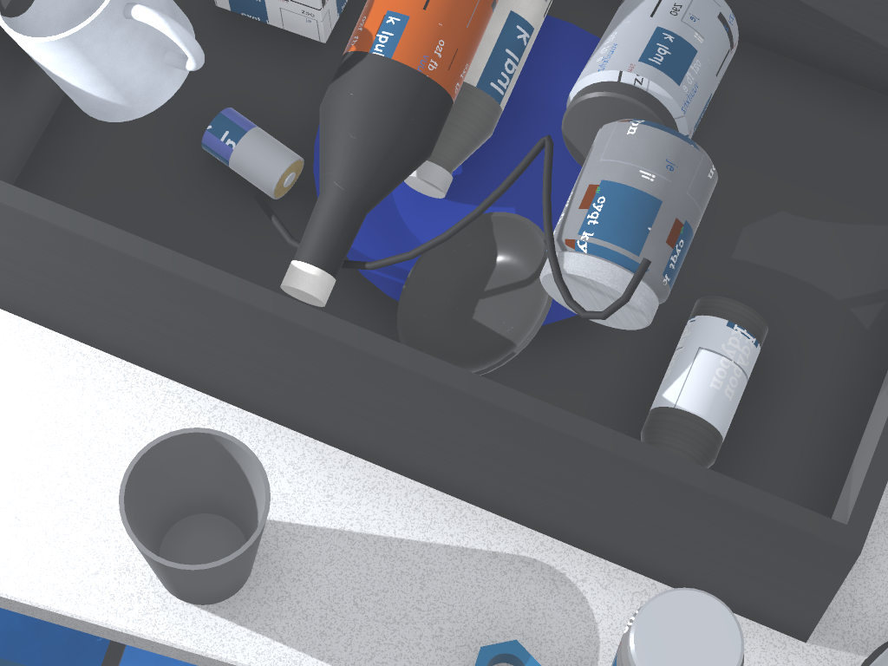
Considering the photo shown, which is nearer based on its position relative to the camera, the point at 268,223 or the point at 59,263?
the point at 59,263

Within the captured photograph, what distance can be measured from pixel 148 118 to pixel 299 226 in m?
0.13

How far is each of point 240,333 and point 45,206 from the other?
0.444 ft

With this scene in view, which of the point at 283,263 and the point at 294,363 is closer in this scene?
the point at 294,363

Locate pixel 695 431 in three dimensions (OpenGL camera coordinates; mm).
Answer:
(155, -61, -1472)

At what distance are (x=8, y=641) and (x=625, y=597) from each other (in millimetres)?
950

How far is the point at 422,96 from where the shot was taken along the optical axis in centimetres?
147.0

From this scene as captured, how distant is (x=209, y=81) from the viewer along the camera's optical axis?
5.300 ft

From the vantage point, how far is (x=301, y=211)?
1578 millimetres

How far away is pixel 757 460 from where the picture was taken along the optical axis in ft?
4.98

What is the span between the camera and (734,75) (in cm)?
163.4

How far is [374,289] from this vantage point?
61.30 inches

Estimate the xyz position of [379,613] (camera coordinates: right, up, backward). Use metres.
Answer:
(-0.040, -0.173, -1.470)

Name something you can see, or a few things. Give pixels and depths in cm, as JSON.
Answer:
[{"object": "bottle", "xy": [482, 92], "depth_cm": 155.2}, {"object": "jar", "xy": [630, 219], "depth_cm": 140.6}]

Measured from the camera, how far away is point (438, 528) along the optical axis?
1495 mm

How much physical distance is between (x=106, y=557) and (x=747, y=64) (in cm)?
55.0

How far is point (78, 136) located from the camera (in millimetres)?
1594
